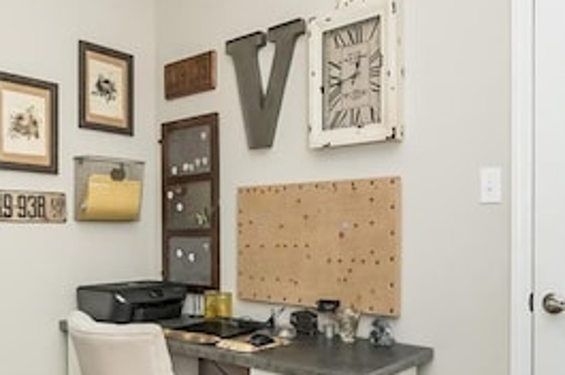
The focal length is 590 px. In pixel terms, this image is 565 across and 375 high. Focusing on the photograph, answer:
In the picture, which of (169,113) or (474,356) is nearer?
(474,356)

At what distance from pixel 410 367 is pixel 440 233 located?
0.48 metres

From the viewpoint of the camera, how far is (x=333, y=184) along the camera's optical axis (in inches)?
94.2

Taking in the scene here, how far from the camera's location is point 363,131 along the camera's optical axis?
7.43ft

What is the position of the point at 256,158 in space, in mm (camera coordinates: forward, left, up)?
(2684, 115, 124)

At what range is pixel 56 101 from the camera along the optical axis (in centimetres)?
274

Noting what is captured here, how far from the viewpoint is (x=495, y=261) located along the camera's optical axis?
1950 mm

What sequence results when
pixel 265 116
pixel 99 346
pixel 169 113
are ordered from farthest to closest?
1. pixel 169 113
2. pixel 265 116
3. pixel 99 346

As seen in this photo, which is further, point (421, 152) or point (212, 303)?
point (212, 303)

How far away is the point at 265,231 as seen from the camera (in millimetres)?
2598

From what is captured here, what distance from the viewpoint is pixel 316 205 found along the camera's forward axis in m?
2.43

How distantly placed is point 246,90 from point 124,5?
0.92m

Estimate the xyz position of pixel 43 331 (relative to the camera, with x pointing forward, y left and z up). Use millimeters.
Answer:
(2655, 1090, -662)

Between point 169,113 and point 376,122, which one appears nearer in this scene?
point 376,122

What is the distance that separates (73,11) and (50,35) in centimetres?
18

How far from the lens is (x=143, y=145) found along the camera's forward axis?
10.2 ft

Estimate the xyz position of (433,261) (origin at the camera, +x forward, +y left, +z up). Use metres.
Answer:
(2.09, -0.54, -0.27)

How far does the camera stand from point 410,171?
7.14 ft

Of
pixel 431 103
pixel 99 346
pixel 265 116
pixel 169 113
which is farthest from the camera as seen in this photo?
pixel 169 113

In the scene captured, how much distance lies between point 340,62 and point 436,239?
0.80 metres

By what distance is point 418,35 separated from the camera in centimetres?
219

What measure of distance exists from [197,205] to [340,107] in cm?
95

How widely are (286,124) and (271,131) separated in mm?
77
